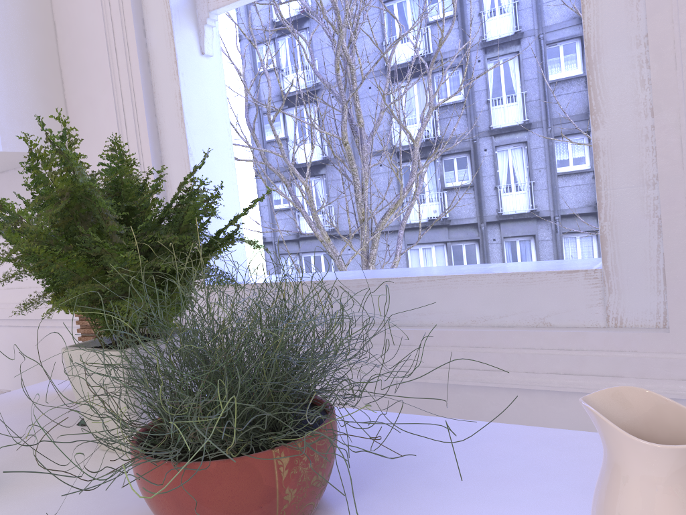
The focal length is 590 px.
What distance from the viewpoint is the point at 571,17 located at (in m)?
4.10

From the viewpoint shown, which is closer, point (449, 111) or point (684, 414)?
point (684, 414)

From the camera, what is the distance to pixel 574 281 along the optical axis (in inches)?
43.8

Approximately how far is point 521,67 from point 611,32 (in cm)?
353

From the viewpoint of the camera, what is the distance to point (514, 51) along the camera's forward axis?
170 inches

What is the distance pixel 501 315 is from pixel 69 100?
4.71 feet

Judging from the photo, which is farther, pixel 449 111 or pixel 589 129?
pixel 449 111

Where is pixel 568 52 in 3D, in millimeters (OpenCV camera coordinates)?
(1570, -1425, 4136)

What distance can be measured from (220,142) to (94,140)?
389 millimetres

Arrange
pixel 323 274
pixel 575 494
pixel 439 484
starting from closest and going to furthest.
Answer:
1. pixel 575 494
2. pixel 439 484
3. pixel 323 274

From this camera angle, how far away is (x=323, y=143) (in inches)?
209

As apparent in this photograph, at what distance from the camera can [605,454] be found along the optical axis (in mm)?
496

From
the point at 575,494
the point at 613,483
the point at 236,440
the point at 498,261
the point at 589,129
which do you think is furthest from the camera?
the point at 498,261

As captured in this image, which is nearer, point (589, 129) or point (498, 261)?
point (589, 129)

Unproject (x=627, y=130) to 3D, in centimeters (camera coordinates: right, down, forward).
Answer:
(50, -22, 104)

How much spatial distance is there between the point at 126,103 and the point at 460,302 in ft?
3.55

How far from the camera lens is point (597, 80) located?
105 centimetres

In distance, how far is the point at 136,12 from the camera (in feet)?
5.35

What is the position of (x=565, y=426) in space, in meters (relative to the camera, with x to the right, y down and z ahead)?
(0.42, 0.32, 1.12)

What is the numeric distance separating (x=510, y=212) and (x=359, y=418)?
12.4 feet

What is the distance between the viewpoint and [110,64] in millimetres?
1667

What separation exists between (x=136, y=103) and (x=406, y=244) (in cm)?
353

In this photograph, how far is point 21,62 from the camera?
1.71m
